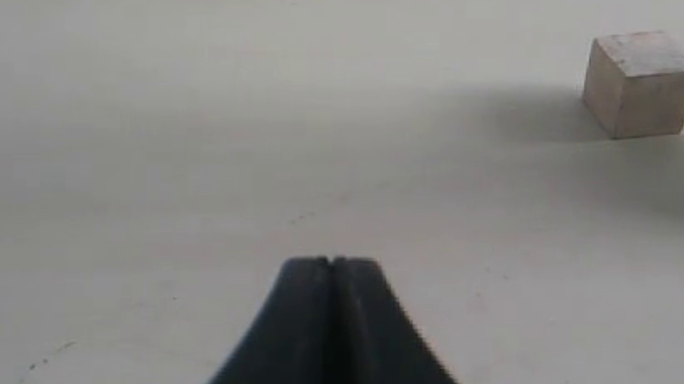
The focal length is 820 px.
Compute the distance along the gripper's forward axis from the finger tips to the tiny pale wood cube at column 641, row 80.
Around 28.6 centimeters
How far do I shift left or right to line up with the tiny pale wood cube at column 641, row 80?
Right 15.3 centimeters
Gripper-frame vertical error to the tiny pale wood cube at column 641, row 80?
Down 6.2 centimeters
